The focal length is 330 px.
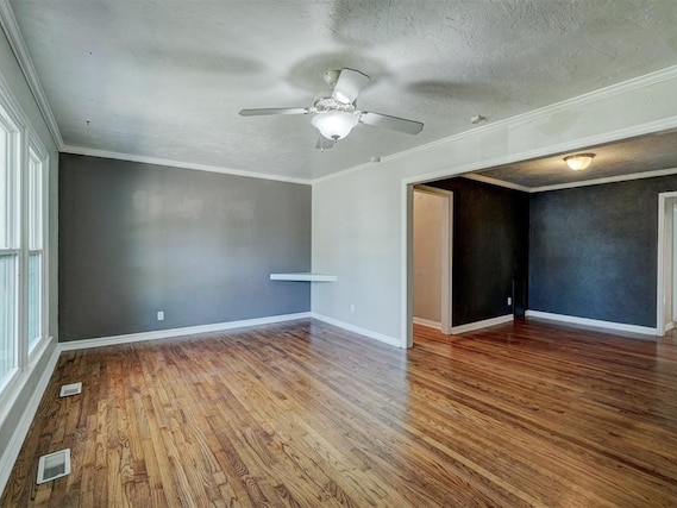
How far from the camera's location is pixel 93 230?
4299 mm

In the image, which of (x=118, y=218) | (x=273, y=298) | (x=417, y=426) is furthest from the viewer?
(x=273, y=298)

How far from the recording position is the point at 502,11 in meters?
1.73

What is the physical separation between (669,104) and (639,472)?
237 cm

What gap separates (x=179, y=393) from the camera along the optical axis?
298cm

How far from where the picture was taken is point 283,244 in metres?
5.90

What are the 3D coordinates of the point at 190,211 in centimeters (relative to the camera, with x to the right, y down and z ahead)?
(-220, -64, 499)

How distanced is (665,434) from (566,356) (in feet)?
5.98

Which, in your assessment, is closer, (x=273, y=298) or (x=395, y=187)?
(x=395, y=187)

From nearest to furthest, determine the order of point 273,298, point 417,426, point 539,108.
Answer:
1. point 417,426
2. point 539,108
3. point 273,298

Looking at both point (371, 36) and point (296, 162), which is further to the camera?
point (296, 162)

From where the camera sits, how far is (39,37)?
78.2 inches

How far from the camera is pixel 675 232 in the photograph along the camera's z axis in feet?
20.8

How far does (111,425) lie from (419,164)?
12.8 feet

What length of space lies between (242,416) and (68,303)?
311cm

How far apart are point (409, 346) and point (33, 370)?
3775 millimetres

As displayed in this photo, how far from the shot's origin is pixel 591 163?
4681mm

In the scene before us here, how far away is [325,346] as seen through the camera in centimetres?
440

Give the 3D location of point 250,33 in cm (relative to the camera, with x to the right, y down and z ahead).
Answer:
(-51, -128, 194)

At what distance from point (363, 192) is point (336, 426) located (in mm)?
3425

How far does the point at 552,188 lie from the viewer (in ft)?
20.4

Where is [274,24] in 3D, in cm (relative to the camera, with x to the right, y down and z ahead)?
(-36, -127, 185)
